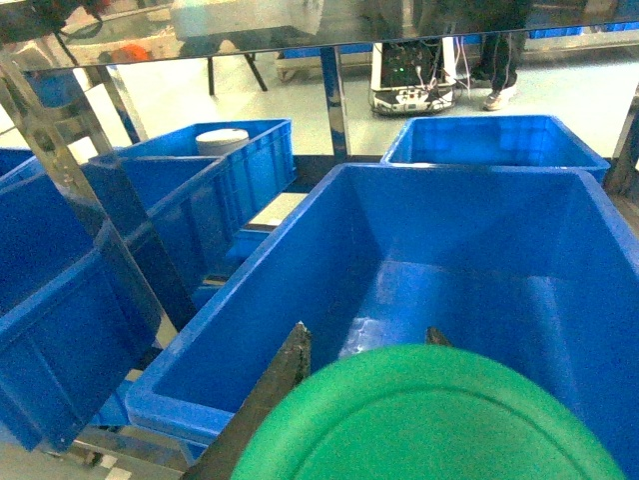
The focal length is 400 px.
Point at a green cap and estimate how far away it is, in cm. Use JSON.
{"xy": [406, 412], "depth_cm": 7.0}
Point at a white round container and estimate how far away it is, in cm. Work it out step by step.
Location: (218, 142)
Edges: (198, 147), (248, 137)
Span in the image = sqrt((248 - 198)^2 + (147 - 137)^2) = 51 px
True span: about 13.3 cm
Depth = focal length * true span / span in the image = 400 * 13.3 / 51 = 104.3 cm
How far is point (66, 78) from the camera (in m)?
0.29
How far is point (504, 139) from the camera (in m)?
0.94
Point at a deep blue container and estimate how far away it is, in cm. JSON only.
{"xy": [524, 140], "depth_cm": 93.6}
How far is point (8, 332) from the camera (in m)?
0.35
